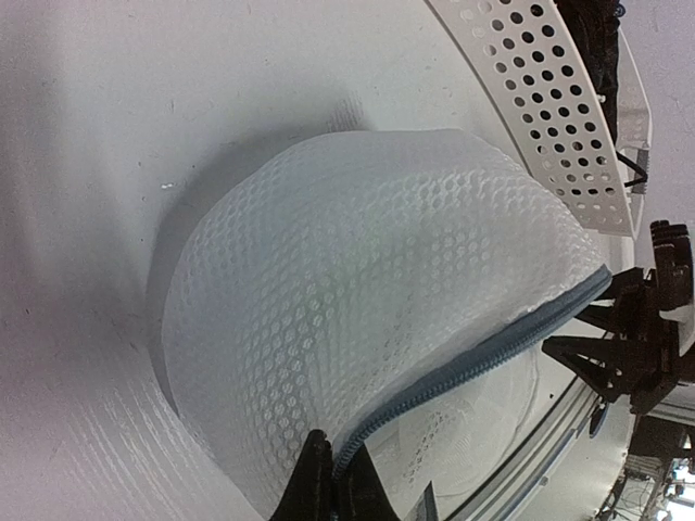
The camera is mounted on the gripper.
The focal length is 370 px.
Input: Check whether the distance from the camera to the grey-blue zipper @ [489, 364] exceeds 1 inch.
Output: Yep
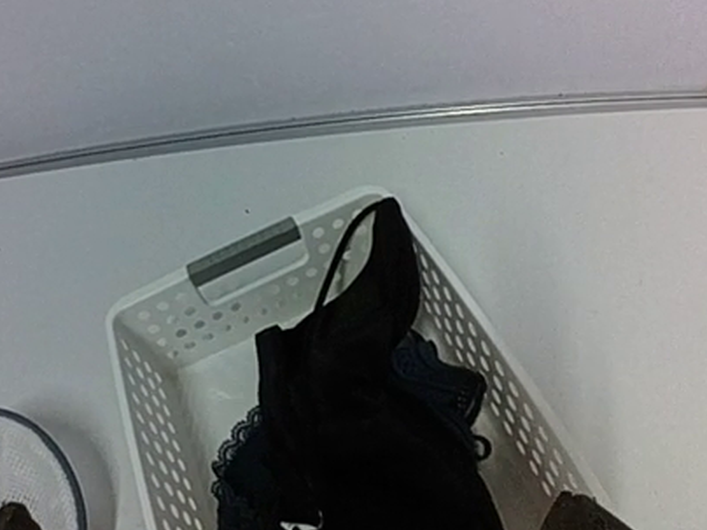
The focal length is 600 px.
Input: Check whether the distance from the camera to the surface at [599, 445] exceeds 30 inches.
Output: Nope
